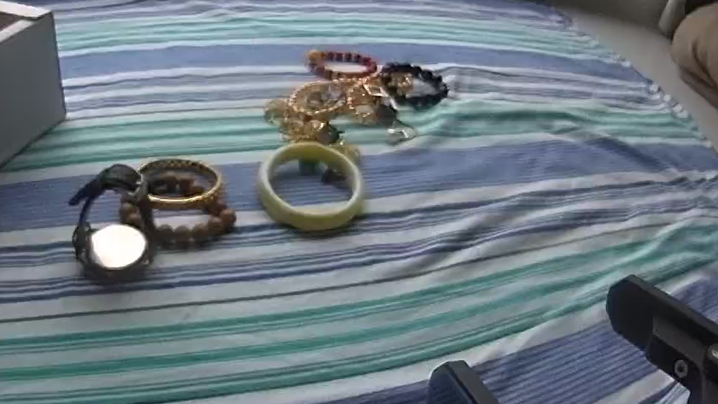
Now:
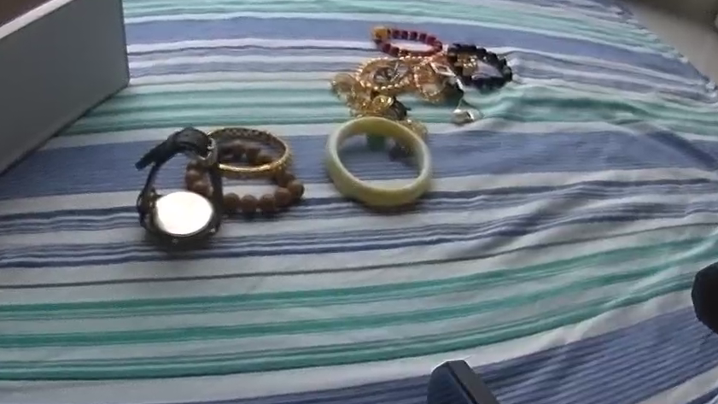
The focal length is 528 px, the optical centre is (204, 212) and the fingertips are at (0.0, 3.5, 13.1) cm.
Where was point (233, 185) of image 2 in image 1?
[166, 216]
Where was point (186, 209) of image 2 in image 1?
[121, 242]
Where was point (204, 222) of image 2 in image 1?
[138, 254]
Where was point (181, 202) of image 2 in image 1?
[115, 236]
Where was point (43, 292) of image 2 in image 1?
out of view
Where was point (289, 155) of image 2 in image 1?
[221, 184]
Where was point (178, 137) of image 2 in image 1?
[107, 173]
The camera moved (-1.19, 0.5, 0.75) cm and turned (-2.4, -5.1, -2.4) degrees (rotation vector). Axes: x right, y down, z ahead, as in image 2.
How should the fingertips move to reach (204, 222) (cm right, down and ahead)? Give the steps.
In image 1: (138, 254)
Lens distortion: small
Without the rotation = (138, 254) rotated by (2.4, 5.1, 2.4) degrees = (184, 230)
Parallax in x = 184 - 204 = -20 px
Pixels from centre = 184 - 204 = -20 px
Depth = (focal length × move right - pixels from centre × move ahead) / parallax = (528 × (-1.19) - (-20) × 0.75) / (-20) = (-628.32 - (-15)) / (-20) = -613.32 / (-20) = 30.7 cm
Right of the camera = (x - centre x) × depth / focal length = (204 - 204) × 30.7 / 528 = 0.0 cm
Down from the camera = (y - centre y) × depth / focal length = (222 - 212) × 30.7 / 528 = 0.6 cm
From the fingertips = (right, down, depth) - fingertips = (0.0, 0.6, 30.7) - (0.0, 3.5, 13.1) = (0.0, -2.9, 17.6) cm
Between the fingers? no
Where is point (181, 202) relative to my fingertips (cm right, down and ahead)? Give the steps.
In image 1: (115, 236)
Lens distortion: small
Without the rotation = (115, 236) rotated by (2.4, 5.1, 2.4) degrees = (162, 211)
Parallax in x = 162 - 181 = -19 px
Pixels from centre = 162 - 204 = -42 px
Depth = (focal length × move right - pixels from centre × move ahead) / parallax = (528 × (-1.19) - (-42) × 0.75) / (-19) = (-628.32 - (-31.5)) / (-19) = -596.82 / (-19) = 31.4 cm
Right of the camera = (x - centre x) × depth / focal length = (181 - 204) × 31.4 / 528 = -1.4 cm
Down from the camera = (y - centre y) × depth / focal length = (202 - 212) × 31.4 / 528 = -0.6 cm
From the fingertips = (right, down, depth) - fingertips = (-1.4, -0.6, 31.4) - (0.0, 3.5, 13.1) = (-1.4, -4.1, 18.3) cm
Between the fingers? no
